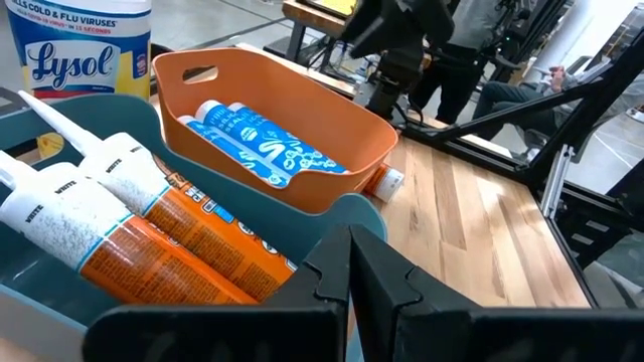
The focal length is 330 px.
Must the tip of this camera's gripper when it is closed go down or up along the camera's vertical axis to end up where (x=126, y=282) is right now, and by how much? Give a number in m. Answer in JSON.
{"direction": "down", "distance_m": 0.041}

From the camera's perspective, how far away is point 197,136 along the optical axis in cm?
33.5

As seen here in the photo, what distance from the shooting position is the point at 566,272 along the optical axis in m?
0.526

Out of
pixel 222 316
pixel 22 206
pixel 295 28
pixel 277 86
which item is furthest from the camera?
pixel 295 28

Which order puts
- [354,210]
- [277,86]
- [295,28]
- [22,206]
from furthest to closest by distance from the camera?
1. [295,28]
2. [277,86]
3. [354,210]
4. [22,206]

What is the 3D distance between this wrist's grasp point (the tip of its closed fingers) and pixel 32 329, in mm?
151

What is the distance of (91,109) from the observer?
11.39 inches

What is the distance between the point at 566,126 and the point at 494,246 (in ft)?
1.127

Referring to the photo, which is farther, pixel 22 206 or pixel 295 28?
pixel 295 28

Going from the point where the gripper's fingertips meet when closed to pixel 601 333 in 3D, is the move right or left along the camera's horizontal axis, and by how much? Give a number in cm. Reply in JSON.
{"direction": "right", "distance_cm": 2.0}

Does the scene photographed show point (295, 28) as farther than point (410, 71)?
Yes

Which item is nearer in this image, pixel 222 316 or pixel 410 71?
pixel 222 316

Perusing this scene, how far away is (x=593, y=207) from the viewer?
731 millimetres

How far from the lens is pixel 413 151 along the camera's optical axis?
0.713 metres

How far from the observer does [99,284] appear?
0.651ft

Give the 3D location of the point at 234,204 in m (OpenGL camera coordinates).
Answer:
(-0.087, -0.020, -0.317)

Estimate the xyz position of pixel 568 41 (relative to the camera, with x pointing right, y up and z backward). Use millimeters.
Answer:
(2763, 1614, -3658)

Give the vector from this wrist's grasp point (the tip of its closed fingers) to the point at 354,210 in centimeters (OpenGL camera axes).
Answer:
(1.6, -0.5, -18.0)

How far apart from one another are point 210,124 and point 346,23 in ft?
0.759

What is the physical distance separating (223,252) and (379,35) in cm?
29.1

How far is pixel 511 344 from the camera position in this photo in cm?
3.5

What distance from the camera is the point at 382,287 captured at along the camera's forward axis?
67 millimetres

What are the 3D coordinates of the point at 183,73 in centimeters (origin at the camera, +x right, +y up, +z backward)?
(-19.0, 14.8, -43.7)

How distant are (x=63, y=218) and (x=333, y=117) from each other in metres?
0.363

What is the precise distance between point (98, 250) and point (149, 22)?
25.5cm

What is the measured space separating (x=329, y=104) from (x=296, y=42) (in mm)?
1605

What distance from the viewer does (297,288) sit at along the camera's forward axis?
0.208ft
